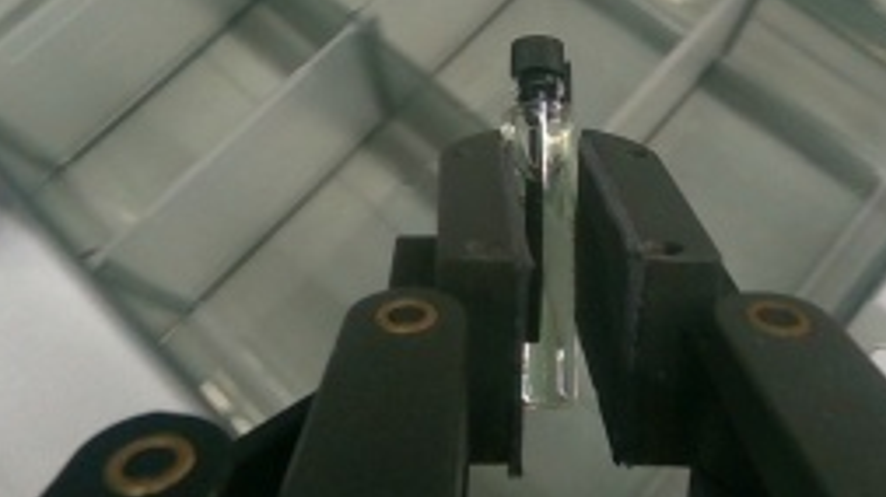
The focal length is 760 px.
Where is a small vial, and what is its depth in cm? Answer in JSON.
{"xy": [537, 131], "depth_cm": 9.6}
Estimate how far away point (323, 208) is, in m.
0.171
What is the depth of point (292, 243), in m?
0.168
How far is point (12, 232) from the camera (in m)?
0.174
